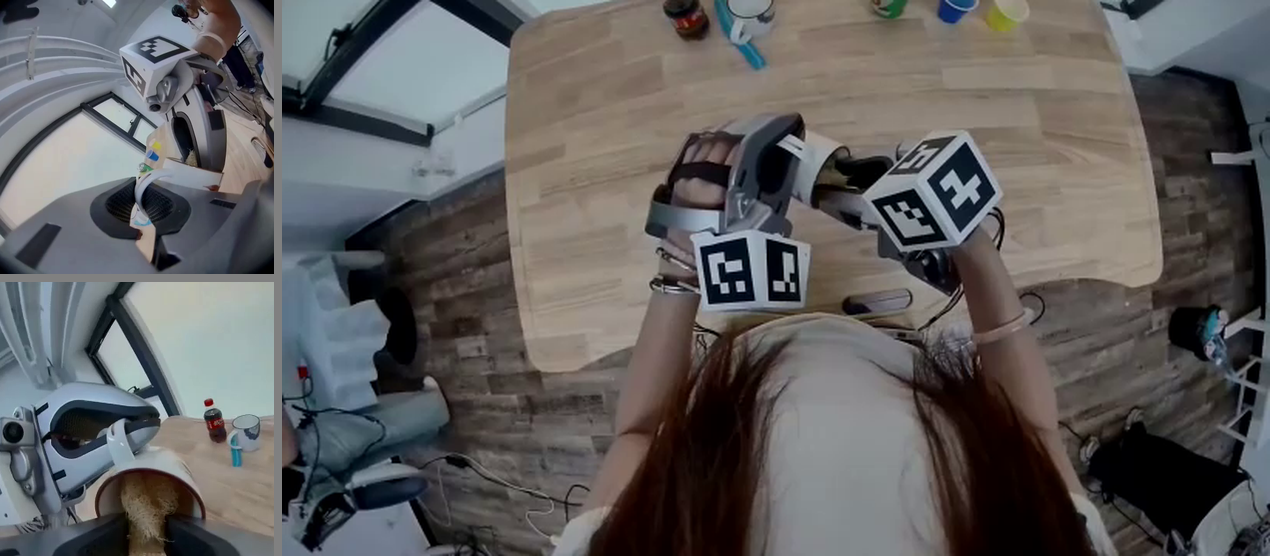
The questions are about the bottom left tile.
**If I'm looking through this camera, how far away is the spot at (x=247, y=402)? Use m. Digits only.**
0.705

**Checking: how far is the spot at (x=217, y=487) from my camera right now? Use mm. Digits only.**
277

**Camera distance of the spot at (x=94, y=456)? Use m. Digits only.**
0.099

